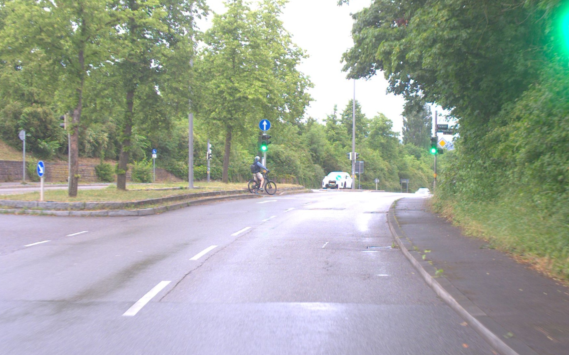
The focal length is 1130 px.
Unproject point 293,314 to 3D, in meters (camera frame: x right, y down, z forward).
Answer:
(0.09, 1.35, 11.22)

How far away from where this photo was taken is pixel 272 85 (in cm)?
5806

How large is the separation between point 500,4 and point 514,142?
452cm

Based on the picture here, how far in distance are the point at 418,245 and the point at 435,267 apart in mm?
3811

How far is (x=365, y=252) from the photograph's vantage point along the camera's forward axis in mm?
19172

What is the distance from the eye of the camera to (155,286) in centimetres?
1350

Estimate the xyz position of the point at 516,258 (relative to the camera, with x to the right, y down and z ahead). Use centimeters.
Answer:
(329, 115, 1613)

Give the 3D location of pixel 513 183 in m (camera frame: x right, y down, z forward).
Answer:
(4.77, 0.13, 23.65)

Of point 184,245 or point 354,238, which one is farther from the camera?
point 354,238

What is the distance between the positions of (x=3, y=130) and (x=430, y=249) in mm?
56467

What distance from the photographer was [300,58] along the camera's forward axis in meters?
66.3

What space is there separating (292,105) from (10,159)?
17.1 meters

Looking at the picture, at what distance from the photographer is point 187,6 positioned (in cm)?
3825

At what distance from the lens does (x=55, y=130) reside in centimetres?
7288

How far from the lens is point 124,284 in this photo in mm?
13994

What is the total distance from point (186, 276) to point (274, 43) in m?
52.2

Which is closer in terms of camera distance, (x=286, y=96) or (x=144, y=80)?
(x=144, y=80)

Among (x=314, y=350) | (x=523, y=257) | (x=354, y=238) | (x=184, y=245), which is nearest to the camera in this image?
(x=314, y=350)

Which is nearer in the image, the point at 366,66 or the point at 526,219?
the point at 526,219

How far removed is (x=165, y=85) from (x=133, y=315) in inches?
1062

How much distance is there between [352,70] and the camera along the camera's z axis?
32333 mm

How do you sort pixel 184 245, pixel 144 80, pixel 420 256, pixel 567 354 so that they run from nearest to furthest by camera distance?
1. pixel 567 354
2. pixel 420 256
3. pixel 184 245
4. pixel 144 80

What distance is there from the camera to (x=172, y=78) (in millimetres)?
37423
